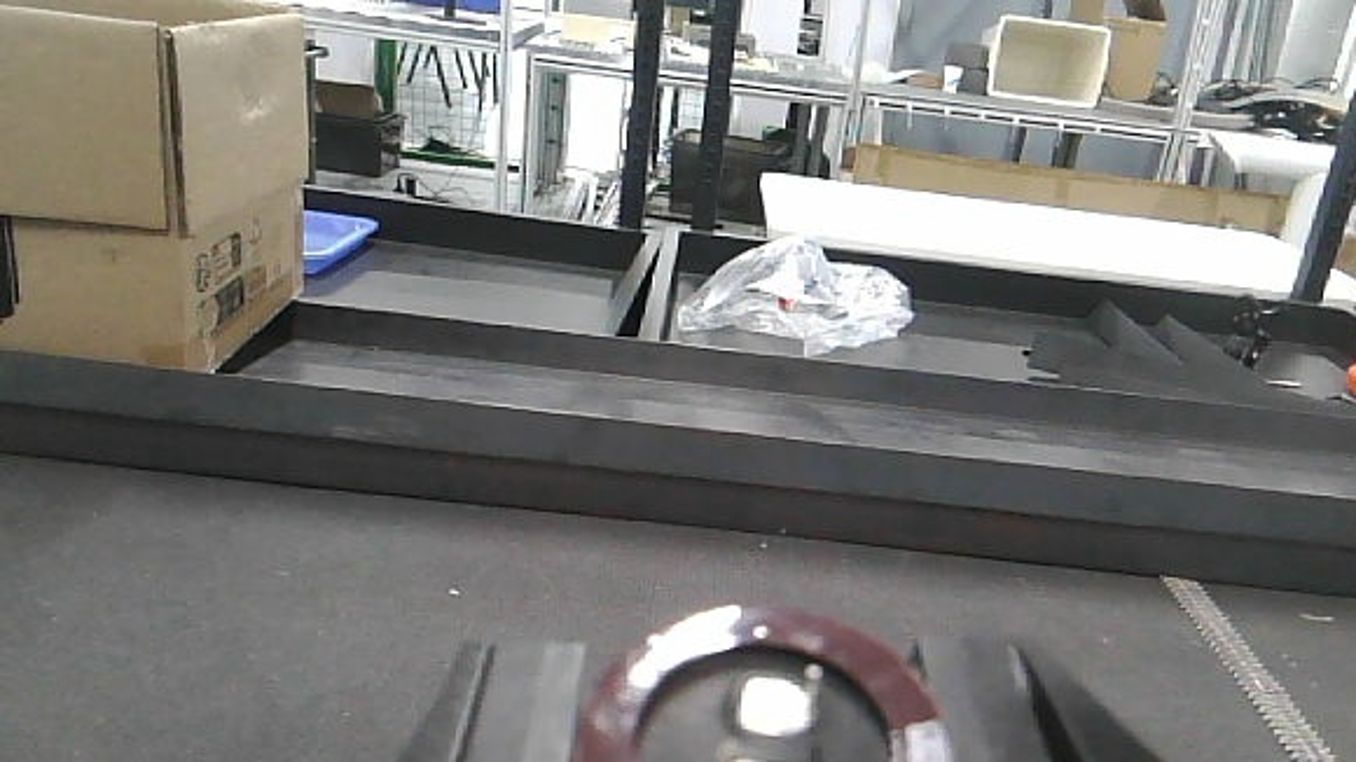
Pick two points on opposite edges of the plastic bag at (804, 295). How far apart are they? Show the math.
Physical size ≈ 28.1 cm
Edges: (711, 278), (913, 316)
Size in pixels = √((913 - 711)² + (316 - 278)²) = 206 px
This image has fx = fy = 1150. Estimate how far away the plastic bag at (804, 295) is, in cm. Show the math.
Depth = focal length × physical size / size in pixels = 1150 × 28.1 / 206 = 156.9 cm
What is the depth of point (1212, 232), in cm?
237.7
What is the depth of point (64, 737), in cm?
55.2
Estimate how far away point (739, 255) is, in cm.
173.7
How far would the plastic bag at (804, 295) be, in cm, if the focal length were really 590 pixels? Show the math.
Depth = focal length × physical size / size in pixels = 590 × 28.1 / 206 = 80.5 cm
